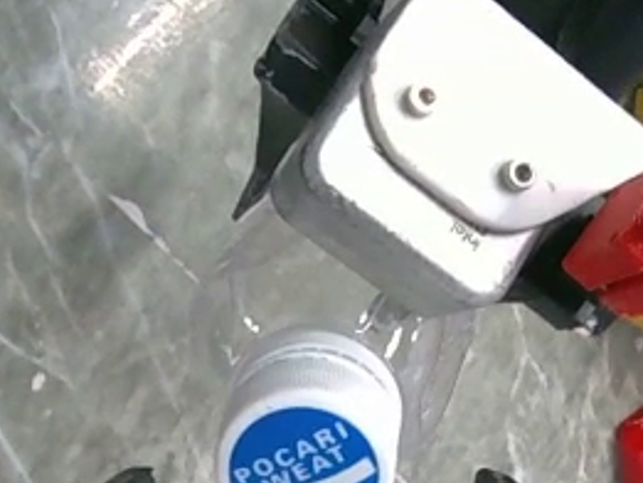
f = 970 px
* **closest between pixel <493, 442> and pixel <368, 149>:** pixel <368, 149>
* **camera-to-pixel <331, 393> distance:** 17 cm
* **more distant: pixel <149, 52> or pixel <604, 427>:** pixel <604, 427>
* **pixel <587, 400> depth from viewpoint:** 62 cm
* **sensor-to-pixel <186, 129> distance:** 46 cm
